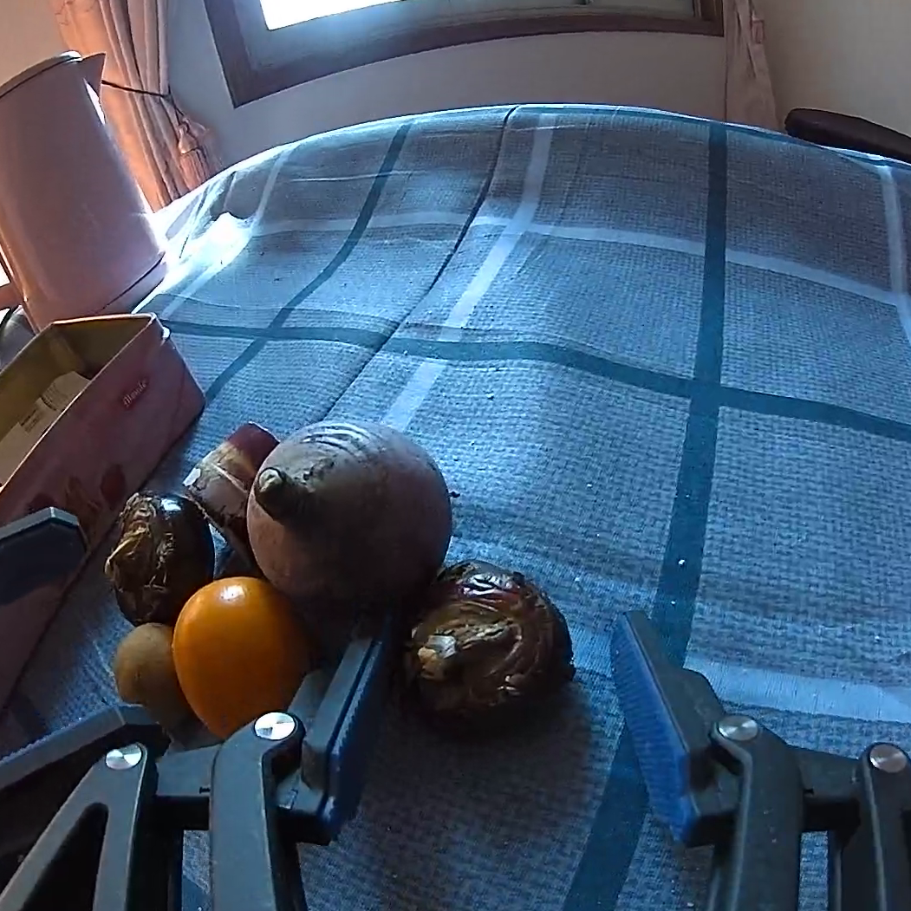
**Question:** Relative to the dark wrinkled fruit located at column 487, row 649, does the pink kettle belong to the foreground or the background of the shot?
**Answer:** The background

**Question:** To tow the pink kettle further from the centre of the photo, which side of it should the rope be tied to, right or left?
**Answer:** Left

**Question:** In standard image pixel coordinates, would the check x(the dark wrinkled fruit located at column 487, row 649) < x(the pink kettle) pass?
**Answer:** No

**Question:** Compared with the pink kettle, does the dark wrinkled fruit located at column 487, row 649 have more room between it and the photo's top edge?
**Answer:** Yes

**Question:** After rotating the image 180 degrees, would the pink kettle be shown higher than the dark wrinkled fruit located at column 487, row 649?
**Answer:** No

